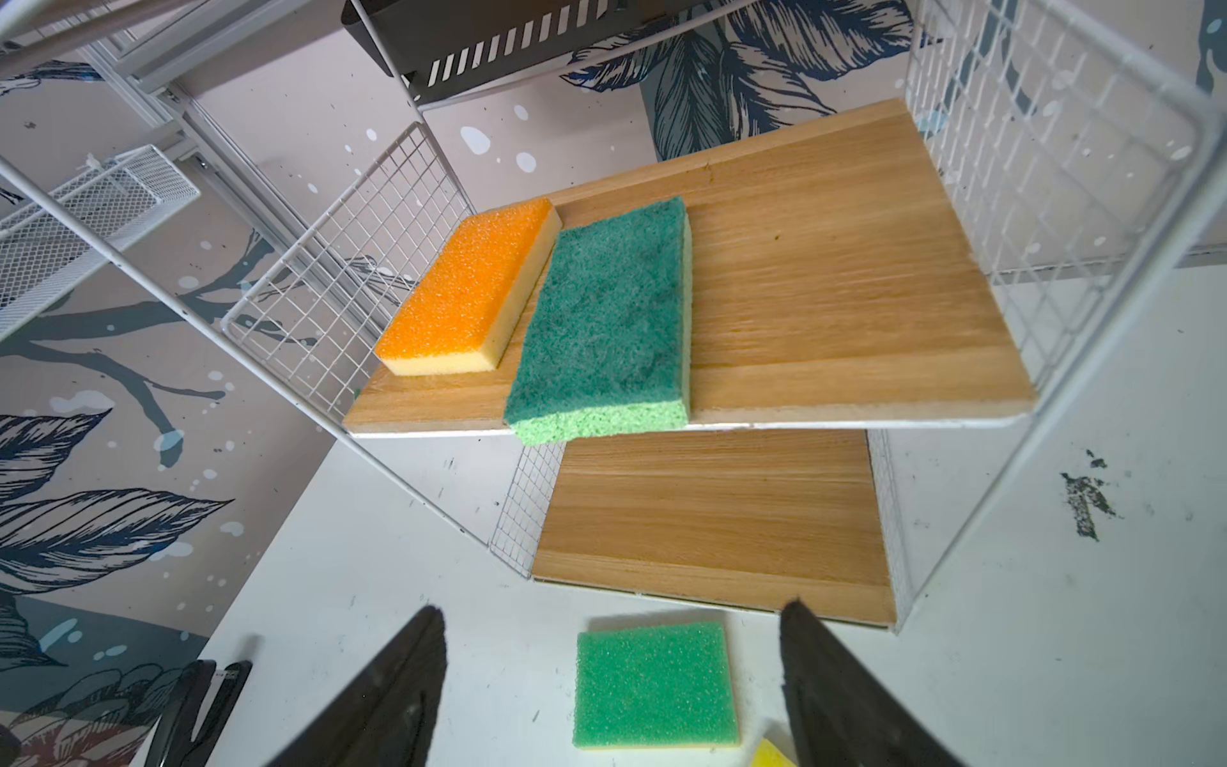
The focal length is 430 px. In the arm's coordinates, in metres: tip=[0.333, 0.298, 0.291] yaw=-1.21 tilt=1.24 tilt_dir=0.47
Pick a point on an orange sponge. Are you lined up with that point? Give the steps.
Orange sponge: pixel (449, 331)
Where the gripper would land if it went straight down: (731, 743)
Gap right in the image: about -0.085 m
Gap up in the image: about 0.135 m
Image right, in the arm's axes = (cos(yaw), sin(yaw)) = (cos(-1.21), sin(-1.21)) = (0.353, -0.936)
Image up, in the arm's axes = (-sin(yaw), cos(yaw)) = (0.936, 0.353)
Move = gap right * image right + gap up * image up = -0.085 * (0.353, -0.936) + 0.135 * (0.936, 0.353) = (0.096, 0.127) m
Target = tip + move = (0.333, 0.298) + (0.096, 0.127) = (0.429, 0.425) m
Length of the move = sqrt(0.096^2 + 0.127^2) = 0.159 m
Lined up (within 0.02 m)? 0.159 >= 0.02, so no
